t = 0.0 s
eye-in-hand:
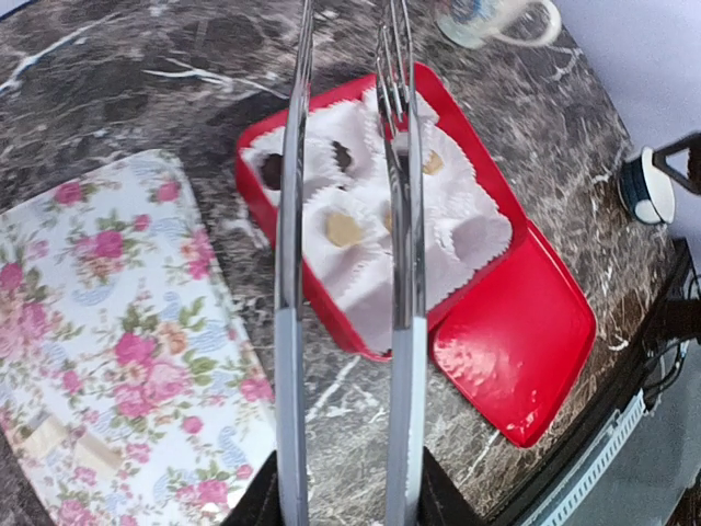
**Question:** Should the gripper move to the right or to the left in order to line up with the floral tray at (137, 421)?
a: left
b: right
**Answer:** a

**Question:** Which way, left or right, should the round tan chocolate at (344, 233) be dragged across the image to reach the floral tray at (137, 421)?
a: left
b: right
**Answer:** a

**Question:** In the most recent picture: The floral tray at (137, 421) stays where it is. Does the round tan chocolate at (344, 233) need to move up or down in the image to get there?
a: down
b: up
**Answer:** a

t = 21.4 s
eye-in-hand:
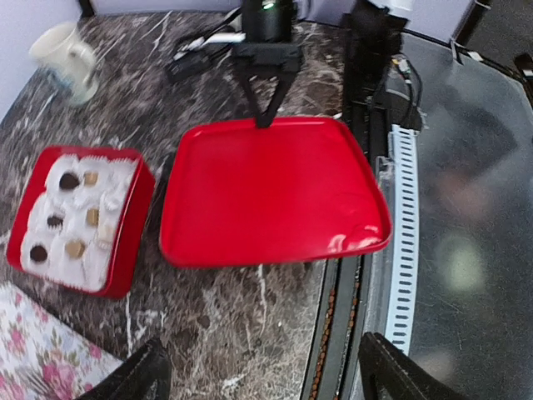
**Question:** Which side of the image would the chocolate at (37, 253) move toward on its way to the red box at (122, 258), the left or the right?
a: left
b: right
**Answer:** b

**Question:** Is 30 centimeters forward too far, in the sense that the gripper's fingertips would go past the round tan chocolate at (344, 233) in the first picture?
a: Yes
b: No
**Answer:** a

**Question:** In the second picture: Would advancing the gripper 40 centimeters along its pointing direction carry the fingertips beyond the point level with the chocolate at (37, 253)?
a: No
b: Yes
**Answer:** b

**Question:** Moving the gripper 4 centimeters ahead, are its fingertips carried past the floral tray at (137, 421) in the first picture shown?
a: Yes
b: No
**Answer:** b

